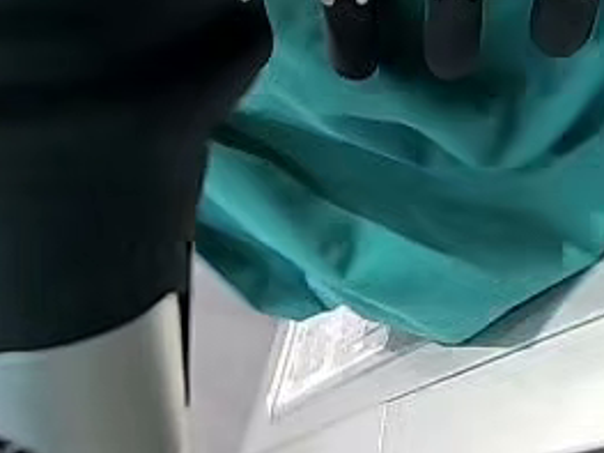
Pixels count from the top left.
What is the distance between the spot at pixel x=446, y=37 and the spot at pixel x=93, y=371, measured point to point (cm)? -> 11.3 centimetres.
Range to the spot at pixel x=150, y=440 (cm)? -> 8.5 centimetres.
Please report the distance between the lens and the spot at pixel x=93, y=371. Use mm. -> 77 millimetres.
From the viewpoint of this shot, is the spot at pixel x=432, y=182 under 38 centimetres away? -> Yes.
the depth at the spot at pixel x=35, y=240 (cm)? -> 6.4 centimetres.
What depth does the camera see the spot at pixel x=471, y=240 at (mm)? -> 260 millimetres.
